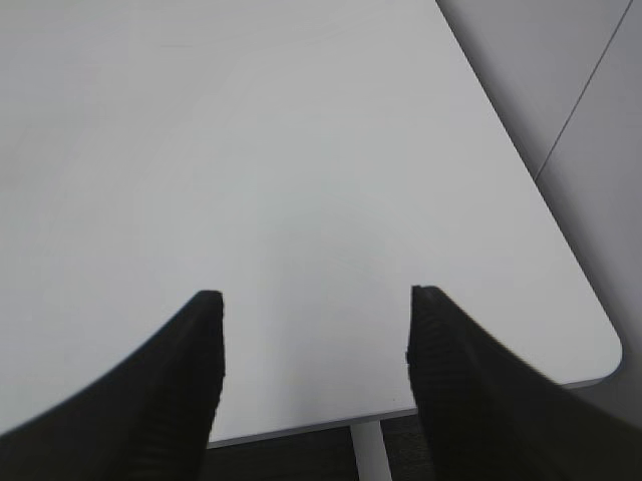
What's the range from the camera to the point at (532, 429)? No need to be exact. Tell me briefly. It's about 7 centimeters away.
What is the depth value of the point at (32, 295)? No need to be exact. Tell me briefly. 38 centimeters or so.
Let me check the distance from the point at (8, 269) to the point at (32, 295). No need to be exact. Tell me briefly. It's about 4 centimeters.
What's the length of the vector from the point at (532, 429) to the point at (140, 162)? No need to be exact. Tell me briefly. Roughly 45 centimeters in a straight line.
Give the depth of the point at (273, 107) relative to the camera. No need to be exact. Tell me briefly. 51 centimeters or so.
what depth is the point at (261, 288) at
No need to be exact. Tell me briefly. It's roughly 39 centimeters from the lens.
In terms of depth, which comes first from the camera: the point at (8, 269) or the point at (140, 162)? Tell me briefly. The point at (8, 269) is nearer the lens.
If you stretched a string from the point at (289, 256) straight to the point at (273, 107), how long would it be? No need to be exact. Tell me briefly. Roughly 18 centimeters in a straight line.
